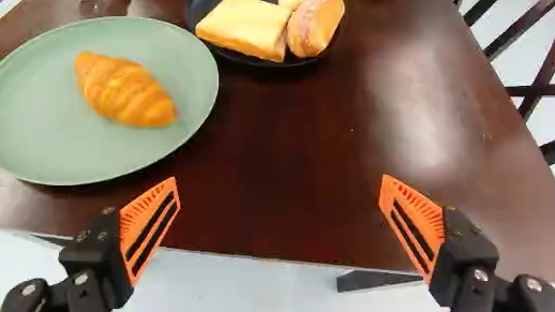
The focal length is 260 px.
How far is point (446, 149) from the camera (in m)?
0.325
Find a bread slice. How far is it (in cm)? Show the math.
Pixel: (245, 25)
Endpoints: (208, 13), (284, 37)
Size in pixels = √((284 − 208)² + (37 − 13)²) = 80 px
Physical size ≈ 11.3 cm
Depth = focal length × physical size / size in pixels = 260 × 11.3 / 80 = 36.7 cm
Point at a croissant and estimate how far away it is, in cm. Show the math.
Pixel: (117, 87)
Endpoints: (78, 78), (174, 105)
Size in pixels = √((174 − 78)² + (105 − 78)²) = 100 px
Physical size ≈ 10.5 cm
Depth = focal length × physical size / size in pixels = 260 × 10.5 / 100 = 27.3 cm
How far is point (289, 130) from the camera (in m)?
0.312
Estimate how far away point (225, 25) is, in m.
0.353
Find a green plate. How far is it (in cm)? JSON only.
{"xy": [36, 129], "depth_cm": 26.2}
